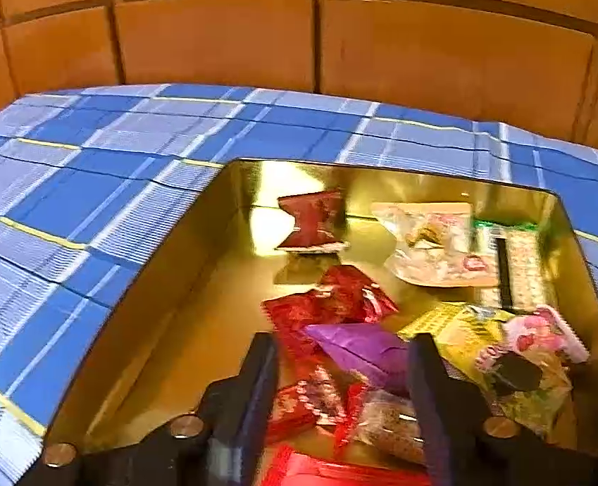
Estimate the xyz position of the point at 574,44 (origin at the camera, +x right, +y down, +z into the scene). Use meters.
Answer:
(0.348, -0.256, 0.431)

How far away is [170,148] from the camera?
1.603ft

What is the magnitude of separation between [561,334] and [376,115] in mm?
376

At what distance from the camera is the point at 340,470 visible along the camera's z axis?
192 mm

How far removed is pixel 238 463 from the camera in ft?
0.240

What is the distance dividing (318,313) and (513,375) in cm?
12.2

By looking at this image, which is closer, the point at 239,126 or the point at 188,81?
the point at 239,126

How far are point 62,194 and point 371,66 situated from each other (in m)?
0.431

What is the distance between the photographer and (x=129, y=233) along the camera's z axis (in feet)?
1.227

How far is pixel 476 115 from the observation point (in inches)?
21.50

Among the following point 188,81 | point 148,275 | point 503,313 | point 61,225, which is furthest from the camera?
point 188,81

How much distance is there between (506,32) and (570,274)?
1.197 feet

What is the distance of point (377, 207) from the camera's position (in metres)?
0.322

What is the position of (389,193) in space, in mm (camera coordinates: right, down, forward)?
(72, -40, 343)

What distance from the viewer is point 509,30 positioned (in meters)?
0.457

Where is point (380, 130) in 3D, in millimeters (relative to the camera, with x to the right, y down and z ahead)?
(95, -133, 494)

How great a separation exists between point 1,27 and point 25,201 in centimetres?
65.1

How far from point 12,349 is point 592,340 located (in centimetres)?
39.6

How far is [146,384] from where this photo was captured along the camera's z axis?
9.81 inches

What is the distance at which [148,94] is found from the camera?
2.098 ft

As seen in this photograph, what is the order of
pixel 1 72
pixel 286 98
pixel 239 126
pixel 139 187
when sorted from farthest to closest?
pixel 1 72, pixel 286 98, pixel 239 126, pixel 139 187

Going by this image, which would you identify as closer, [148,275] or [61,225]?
[148,275]
